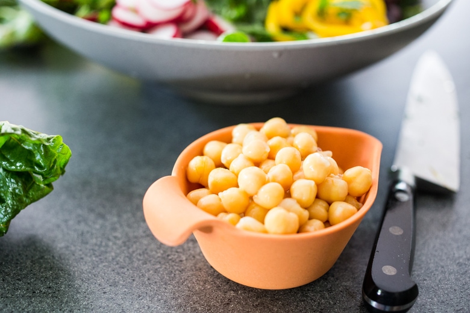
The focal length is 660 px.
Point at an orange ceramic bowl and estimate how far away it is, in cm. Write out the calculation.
Pixel: (255, 246)
Endpoints: (153, 233), (374, 199)
Span in pixels = sqrt((374 - 153)^2 + (233 - 199)^2) = 224 px
Real span: about 9.2 cm
Distance = focal length * real span / span in pixels = 660 * 9.2 / 224 = 27.1 cm
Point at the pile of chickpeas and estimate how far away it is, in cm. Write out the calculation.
Pixel: (275, 180)
Endpoints: (186, 171), (367, 191)
Span in pixels = sqrt((367 - 186)^2 + (191 - 171)^2) = 182 px
Real span: about 7.8 cm
Distance = focal length * real span / span in pixels = 660 * 7.8 / 182 = 28.3 cm
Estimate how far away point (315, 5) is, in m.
0.42
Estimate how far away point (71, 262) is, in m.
0.31
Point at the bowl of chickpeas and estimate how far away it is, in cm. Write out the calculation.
Pixel: (267, 198)
Endpoints: (146, 218), (378, 180)
Span in pixels = sqrt((378 - 146)^2 + (218 - 180)^2) = 235 px
Real span: about 9.9 cm
Distance = focal length * real span / span in pixels = 660 * 9.9 / 235 = 27.8 cm
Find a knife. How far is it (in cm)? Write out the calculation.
Pixel: (413, 177)
Endpoints: (382, 310), (443, 63)
Span in pixels = sqrt((443 - 382)^2 + (310 - 63)^2) = 254 px
Real span: about 13.6 cm
Distance = focal length * real span / span in pixels = 660 * 13.6 / 254 = 35.3 cm
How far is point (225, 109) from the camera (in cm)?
42.9
